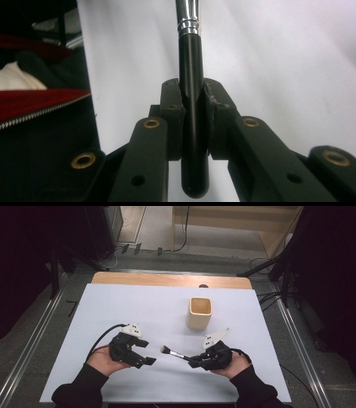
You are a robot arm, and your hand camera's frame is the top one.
camera depth of the spot at (x=258, y=11) = 19.9cm
depth at the red zipped garment @ (x=32, y=102) = 19.0cm
lens-to-spot at (x=298, y=119) distance = 15.1cm
the spot at (x=178, y=175) depth (from camera) = 15.7cm
camera-nearest of the spot at (x=270, y=119) and the spot at (x=246, y=142) = The spot at (x=246, y=142)
the spot at (x=96, y=77) z-depth = 22.4cm
